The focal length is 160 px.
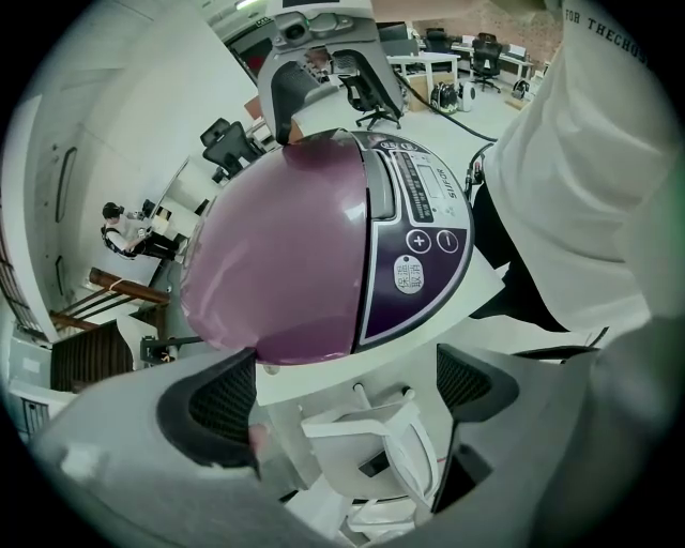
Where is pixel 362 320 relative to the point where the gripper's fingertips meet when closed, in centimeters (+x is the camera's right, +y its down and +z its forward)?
(0.1, -2.6, -2.7)

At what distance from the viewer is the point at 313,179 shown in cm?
10.9

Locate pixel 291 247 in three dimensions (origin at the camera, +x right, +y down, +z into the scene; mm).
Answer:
(-37, -15, 109)

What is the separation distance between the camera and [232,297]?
0.329 ft

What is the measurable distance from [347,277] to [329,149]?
0.412ft

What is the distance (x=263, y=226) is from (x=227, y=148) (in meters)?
2.067

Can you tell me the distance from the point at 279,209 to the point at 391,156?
104 mm

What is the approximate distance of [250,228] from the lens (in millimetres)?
116

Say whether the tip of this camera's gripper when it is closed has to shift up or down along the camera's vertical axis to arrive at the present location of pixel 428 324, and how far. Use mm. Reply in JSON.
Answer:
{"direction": "down", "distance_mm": 44}

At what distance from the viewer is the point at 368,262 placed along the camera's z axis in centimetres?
9.0

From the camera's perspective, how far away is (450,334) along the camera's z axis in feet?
2.684

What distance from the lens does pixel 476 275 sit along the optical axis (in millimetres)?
251

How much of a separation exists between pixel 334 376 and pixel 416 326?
0.272 meters

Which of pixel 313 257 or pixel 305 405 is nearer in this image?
pixel 313 257

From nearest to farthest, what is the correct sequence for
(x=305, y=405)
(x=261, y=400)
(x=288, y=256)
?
(x=288, y=256) < (x=261, y=400) < (x=305, y=405)

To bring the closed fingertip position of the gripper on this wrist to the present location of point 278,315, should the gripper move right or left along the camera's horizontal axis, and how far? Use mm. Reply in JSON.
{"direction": "left", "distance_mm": 50}

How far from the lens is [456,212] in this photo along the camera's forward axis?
0.323ft

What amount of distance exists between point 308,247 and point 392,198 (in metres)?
0.066

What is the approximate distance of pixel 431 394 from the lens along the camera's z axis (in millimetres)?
745

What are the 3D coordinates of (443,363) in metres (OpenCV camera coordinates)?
(0.065, 0.062, 0.088)

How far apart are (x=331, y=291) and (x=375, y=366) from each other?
0.255m

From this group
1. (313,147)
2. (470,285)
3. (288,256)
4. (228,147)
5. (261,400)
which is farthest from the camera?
(228,147)

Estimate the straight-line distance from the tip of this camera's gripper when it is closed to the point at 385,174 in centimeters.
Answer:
12.7

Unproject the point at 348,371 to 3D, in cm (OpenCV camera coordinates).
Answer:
(0.7, 19.6, 27.7)

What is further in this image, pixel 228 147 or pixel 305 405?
pixel 228 147

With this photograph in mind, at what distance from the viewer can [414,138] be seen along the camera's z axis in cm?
142.9

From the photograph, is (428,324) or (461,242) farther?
(428,324)
